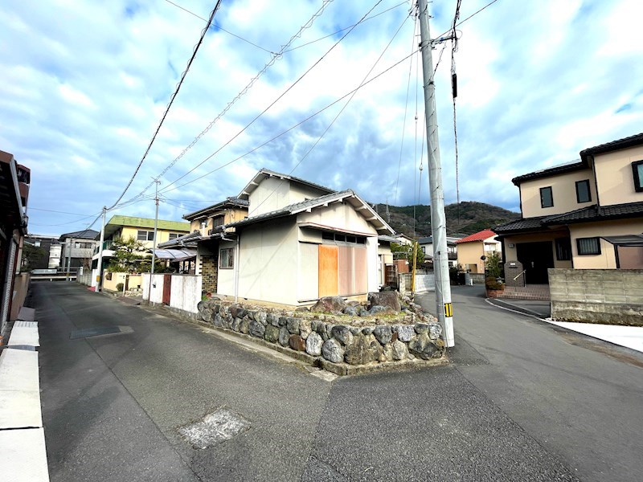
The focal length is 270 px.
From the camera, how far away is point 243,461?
285cm

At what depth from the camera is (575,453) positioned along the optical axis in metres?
2.90

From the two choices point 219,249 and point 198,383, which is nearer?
point 198,383

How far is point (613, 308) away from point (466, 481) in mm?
9730

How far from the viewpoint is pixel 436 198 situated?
21.3 feet

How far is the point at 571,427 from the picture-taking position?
337cm

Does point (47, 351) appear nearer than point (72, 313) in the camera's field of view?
Yes

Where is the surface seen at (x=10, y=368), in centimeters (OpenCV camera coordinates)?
(-615, 252, 526)

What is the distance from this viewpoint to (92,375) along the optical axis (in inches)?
206

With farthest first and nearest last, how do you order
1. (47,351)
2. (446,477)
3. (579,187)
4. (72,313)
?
1. (579,187)
2. (72,313)
3. (47,351)
4. (446,477)

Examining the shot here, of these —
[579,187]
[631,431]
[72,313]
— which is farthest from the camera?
[579,187]

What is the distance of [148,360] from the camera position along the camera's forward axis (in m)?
6.07

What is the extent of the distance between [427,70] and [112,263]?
31926mm

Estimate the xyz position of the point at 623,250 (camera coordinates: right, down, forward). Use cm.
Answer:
(1293, 40, 1138)

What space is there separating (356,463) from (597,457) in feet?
8.49

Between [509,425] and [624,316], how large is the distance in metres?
8.46

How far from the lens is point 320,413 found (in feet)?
12.5

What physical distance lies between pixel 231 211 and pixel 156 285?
6863 millimetres

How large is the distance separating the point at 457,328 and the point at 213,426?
7.28 metres

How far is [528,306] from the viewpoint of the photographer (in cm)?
1142

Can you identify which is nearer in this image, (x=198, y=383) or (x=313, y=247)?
(x=198, y=383)

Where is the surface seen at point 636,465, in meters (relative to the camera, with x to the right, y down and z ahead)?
(3.25, 2.31, 2.74)

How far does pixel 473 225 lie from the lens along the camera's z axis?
6988cm
